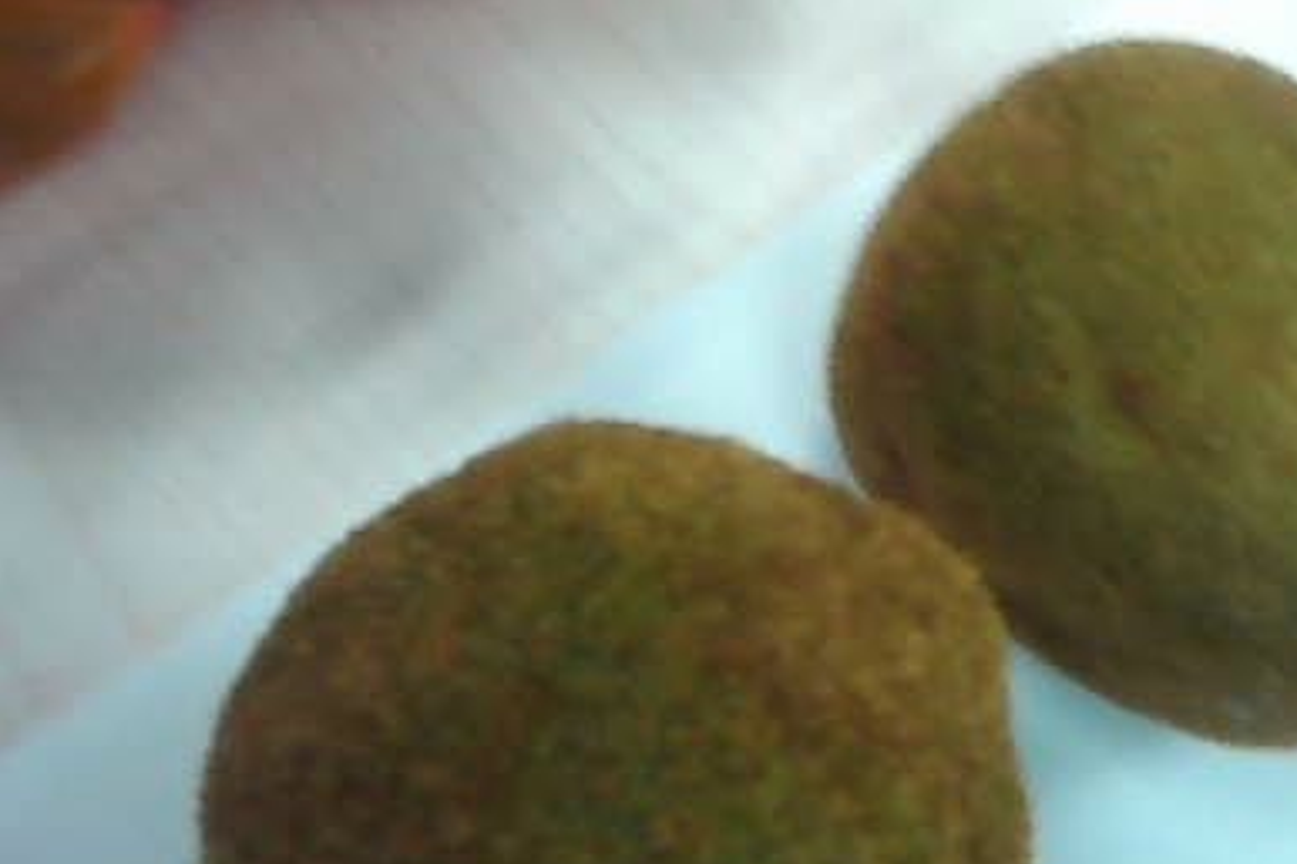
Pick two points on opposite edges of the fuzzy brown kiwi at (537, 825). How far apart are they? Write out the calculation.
Physical span ≈ 4.9 cm
Opposite edges: (199, 825), (1026, 825)
Apparent span = 1026 - 199 = 827 px
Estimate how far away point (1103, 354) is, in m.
0.126
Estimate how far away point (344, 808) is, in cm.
8.3
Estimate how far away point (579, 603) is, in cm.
8.6
